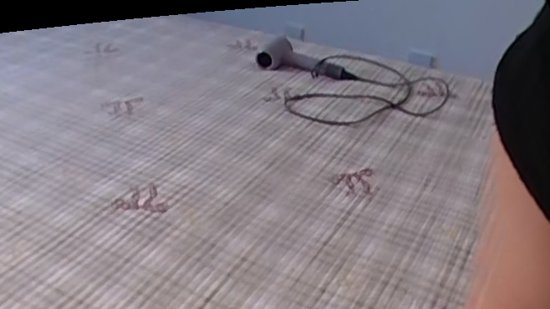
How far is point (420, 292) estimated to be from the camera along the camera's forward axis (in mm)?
868

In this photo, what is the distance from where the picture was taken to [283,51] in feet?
5.00

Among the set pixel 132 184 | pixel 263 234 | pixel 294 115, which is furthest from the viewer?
pixel 294 115

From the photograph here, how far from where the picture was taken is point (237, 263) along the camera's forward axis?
0.90 metres

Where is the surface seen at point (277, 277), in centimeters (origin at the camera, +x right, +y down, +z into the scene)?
(0.4, 18.7, 87.9)

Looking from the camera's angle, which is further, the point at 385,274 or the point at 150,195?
the point at 150,195

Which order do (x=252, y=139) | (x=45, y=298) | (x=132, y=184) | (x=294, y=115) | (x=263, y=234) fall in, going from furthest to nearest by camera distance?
1. (x=294, y=115)
2. (x=252, y=139)
3. (x=132, y=184)
4. (x=263, y=234)
5. (x=45, y=298)

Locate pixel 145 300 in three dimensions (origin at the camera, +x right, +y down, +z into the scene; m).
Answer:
(-0.187, 0.212, 0.839)

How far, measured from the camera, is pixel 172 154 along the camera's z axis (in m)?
1.15

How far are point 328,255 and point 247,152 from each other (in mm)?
317

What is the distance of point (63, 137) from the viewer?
1225 millimetres

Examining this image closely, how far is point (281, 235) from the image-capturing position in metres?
0.96

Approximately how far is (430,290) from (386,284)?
66 mm

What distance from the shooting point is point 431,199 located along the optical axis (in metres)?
1.07

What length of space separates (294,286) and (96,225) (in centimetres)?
34.9

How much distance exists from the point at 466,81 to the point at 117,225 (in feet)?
3.17

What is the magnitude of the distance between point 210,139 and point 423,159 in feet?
1.44

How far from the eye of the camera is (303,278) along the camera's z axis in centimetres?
88.0

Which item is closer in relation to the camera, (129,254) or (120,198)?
(129,254)

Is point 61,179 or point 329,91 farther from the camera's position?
point 329,91

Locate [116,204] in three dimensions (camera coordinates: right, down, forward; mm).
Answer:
(-277, 87, 1010)

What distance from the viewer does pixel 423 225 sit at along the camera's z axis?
3.285 ft

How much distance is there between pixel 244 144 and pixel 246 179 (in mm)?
116
